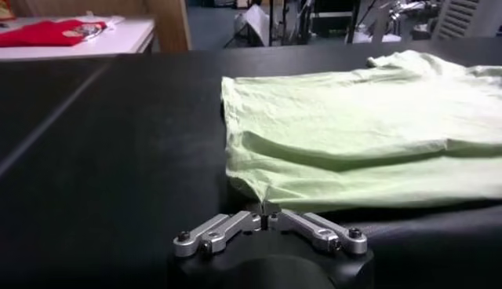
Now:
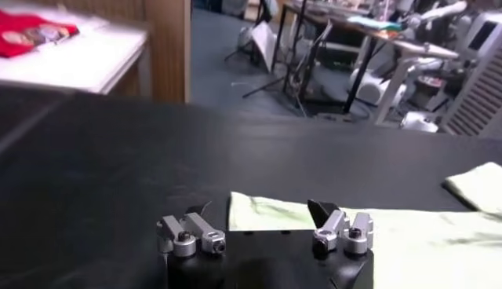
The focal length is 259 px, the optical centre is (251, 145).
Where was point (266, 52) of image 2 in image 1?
[261, 31]
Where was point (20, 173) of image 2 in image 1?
[107, 85]
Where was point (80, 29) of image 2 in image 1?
[107, 24]
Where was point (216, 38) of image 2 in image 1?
[213, 30]
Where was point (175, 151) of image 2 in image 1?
[188, 69]
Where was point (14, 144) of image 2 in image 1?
[98, 77]
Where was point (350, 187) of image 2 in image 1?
[297, 71]
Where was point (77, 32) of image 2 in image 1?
[106, 26]
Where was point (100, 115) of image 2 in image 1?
[139, 61]
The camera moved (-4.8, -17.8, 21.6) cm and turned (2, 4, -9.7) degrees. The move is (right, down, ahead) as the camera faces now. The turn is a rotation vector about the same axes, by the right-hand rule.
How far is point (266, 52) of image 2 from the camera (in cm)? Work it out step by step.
In image 1: (261, 31)
Lens distortion: small
With the camera's turn undone = (261, 31) rotated by (-2, -4, 9.7) degrees = (261, 44)
Parallax in y = 44 − 52 = -8 px, too small to triangulate
Depth by eye ≈ 307.3 cm
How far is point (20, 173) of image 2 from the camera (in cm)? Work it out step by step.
In image 1: (107, 85)
Lens distortion: small
With the camera's turn undone = (107, 85) rotated by (-2, -4, 9.7) degrees = (96, 67)
Parallax in y = 67 − 173 = -106 px
Pixels from centre = 67 − 145 = -78 px
Depth = (focal length × move down − pixels from centre × move ahead) ÷ parallax = (259 × (-17.8) − (-78) × 21.6) ÷ (-106) = (-4610.2 − (-1684.8)) ÷ (-106) = -2925.4 ÷ (-106) = 27.6 cm
